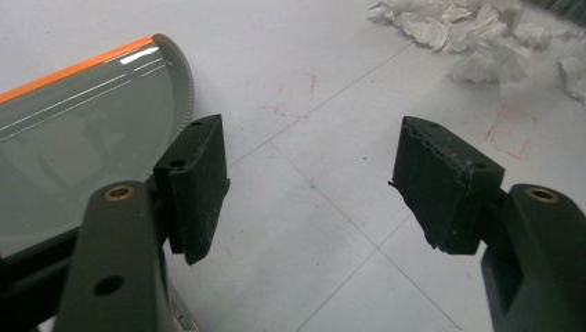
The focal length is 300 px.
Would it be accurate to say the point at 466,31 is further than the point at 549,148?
Yes

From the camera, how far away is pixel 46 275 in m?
0.063

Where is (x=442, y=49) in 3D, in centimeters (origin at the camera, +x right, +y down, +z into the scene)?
(12.5, -9.8, 24.8)

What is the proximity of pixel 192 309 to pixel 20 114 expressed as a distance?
17.1 cm

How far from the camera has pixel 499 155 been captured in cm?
19.5

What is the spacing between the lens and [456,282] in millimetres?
154

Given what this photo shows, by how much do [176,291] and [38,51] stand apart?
0.218m

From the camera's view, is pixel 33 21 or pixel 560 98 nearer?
pixel 560 98

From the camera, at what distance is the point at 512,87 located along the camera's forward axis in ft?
0.746

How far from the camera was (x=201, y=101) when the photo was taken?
0.210m

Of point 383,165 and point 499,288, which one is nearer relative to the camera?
point 499,288

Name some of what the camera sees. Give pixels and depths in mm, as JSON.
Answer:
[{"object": "dustpan", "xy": [71, 139], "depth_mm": 188}]

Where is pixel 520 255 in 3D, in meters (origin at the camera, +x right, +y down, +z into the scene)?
(0.047, 0.019, 0.062)

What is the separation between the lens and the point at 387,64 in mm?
236

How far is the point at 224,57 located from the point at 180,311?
17.9 cm

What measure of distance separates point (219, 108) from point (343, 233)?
11.8 centimetres

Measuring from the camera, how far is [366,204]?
0.574ft

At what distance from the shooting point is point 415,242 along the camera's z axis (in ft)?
0.538
